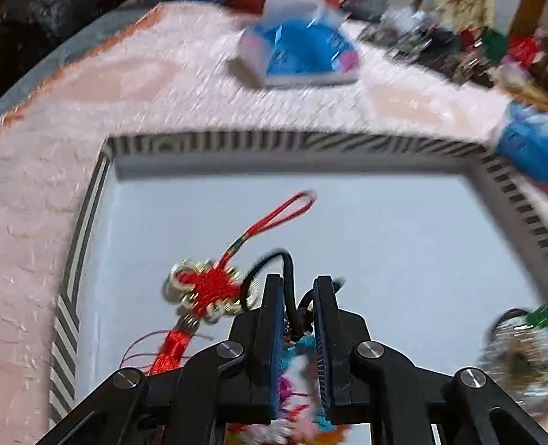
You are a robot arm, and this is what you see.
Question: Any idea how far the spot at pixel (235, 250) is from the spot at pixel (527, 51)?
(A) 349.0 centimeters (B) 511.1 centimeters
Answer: (A)

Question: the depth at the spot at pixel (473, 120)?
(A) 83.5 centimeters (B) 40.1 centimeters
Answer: (B)

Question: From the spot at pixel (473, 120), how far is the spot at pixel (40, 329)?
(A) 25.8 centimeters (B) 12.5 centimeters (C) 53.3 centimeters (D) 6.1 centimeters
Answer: (C)

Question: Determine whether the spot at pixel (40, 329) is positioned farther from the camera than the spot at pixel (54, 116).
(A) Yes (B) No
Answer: (B)

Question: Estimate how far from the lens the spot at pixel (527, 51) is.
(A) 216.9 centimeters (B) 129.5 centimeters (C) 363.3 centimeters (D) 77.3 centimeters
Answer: (A)

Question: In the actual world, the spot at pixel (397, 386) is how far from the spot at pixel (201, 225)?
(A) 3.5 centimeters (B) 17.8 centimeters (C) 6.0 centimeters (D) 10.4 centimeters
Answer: (B)

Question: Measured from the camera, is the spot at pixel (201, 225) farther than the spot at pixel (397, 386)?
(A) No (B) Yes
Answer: (B)

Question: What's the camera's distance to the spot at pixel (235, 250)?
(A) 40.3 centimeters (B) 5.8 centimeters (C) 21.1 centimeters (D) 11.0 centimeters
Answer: (C)

